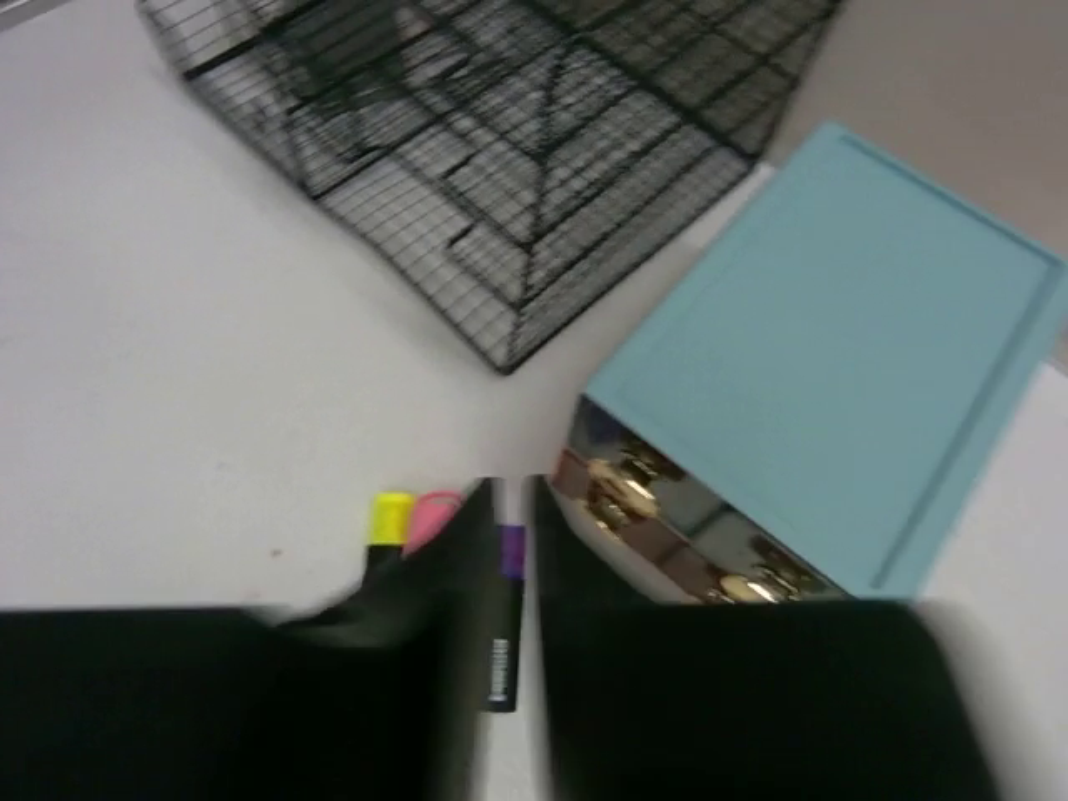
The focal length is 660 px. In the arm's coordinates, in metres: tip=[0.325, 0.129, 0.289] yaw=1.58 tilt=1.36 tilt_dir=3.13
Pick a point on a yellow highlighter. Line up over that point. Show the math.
Yellow highlighter: pixel (391, 509)
Where the gripper would land: (492, 650)
Error right in the picture ≈ -0.064 m
Error up in the picture ≈ 0.080 m
Picture right, in the arm's axes = (cos(yaw), sin(yaw)) = (cos(1.58), sin(1.58)) = (-0.009, 1.000)
Picture up, in the arm's axes = (-sin(yaw), cos(yaw)) = (-1.000, -0.009)
Move = error right × picture right + error up × picture up = -0.064 × (-0.009, 1.000) + 0.080 × (-1.000, -0.009) = (-0.079, -0.065) m
New position = tip + move = (0.325, 0.129) + (-0.079, -0.065) = (0.246, 0.064) m
Length of the move = √((-0.079)² + (-0.065)²) = 0.102 m
Lined up before moving (within 0.02 m)? 0.102 ≥ 0.02, so no
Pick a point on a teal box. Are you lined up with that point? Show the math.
Teal box: pixel (831, 371)
Where the gripper would land: (492, 650)
Error right in the picture ≈ 0.153 m
Error up in the picture ≈ 0.104 m
Picture right, in the arm's axes = (cos(yaw), sin(yaw)) = (cos(1.58), sin(1.58)) = (-0.009, 1.000)
Picture up, in the arm's axes = (-sin(yaw), cos(yaw)) = (-1.000, -0.009)
Move = error right × picture right + error up × picture up = 0.153 × (-0.009, 1.000) + 0.104 × (-1.000, -0.009) = (-0.105, 0.152) m
New position = tip + move = (0.325, 0.129) + (-0.105, 0.152) = (0.220, 0.281) m
Length of the move = √((-0.105)² + 0.152²) = 0.185 m
Lined up (within 0.02 m)? 0.185 ≥ 0.02, so no
